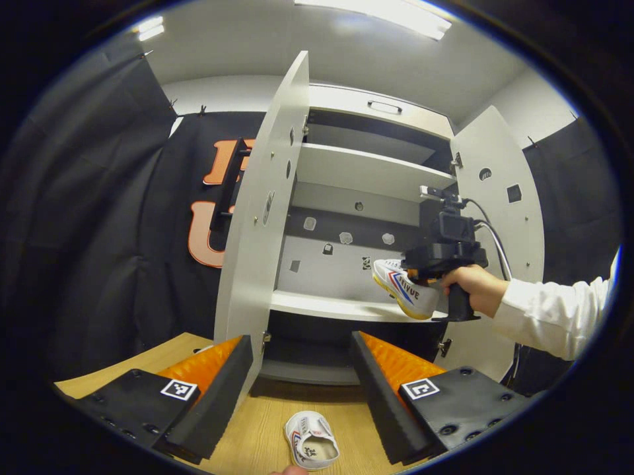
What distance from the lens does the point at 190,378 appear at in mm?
71

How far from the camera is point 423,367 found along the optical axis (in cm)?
8.8

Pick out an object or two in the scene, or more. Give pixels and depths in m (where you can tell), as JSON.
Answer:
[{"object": "dark bottom shelf", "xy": [308, 369]}, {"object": "white sleeve", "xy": [553, 313]}, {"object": "shoe", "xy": [407, 293], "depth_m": 0.381}, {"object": "wooden floor", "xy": [262, 429]}]

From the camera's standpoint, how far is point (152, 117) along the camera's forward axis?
0.673 meters

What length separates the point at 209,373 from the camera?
8.2cm

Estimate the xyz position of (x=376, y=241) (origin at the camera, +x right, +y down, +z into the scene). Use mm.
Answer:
(231, 18, 801)

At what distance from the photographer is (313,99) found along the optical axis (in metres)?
0.566

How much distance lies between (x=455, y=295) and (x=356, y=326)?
1.650 ft

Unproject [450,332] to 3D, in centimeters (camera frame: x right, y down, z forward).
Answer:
(35.6, 27.4, 42.0)

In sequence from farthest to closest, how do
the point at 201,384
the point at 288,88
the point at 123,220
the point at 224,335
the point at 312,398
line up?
the point at 123,220, the point at 312,398, the point at 288,88, the point at 224,335, the point at 201,384

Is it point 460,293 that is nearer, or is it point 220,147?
point 460,293

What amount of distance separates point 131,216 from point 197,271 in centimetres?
44.4

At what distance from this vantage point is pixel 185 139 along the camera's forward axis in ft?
2.785

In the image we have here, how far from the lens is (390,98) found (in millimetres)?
576

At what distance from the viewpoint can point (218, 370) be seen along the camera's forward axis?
0.088 metres

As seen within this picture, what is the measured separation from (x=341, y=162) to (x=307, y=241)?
34.7cm

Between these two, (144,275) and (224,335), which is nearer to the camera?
(224,335)

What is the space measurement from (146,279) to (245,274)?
0.864 meters
